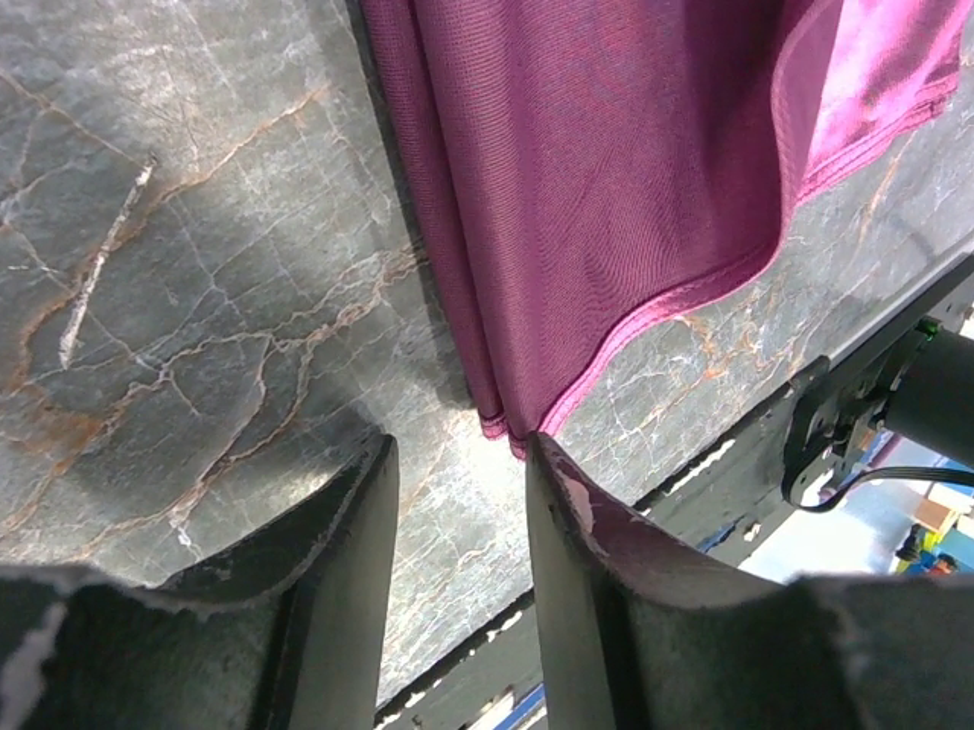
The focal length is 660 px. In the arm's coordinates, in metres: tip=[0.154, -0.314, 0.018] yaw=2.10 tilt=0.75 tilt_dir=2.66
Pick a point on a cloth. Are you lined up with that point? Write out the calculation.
Cloth: pixel (624, 130)
Spot straight below the gripper: (427, 425)
Gap right in the picture ≈ 0.053 m
Gap up in the picture ≈ 0.063 m
Picture right, in the arm's axes = (cos(yaw), sin(yaw)) = (cos(2.10), sin(2.10)) = (-0.505, 0.863)
Picture up, in the arm's axes = (-sin(yaw), cos(yaw)) = (-0.863, -0.505)
Move = gap right · picture right + gap up · picture up = 0.053 · (-0.505, 0.863) + 0.063 · (-0.863, -0.505) = (-0.081, 0.014) m
New position = tip + move = (0.154, -0.314) + (-0.081, 0.014) = (0.073, -0.300) m
Length of the move = √((-0.081)² + 0.014²) = 0.082 m
Lined up (within 0.02 m)? 0.082 ≥ 0.02, so no
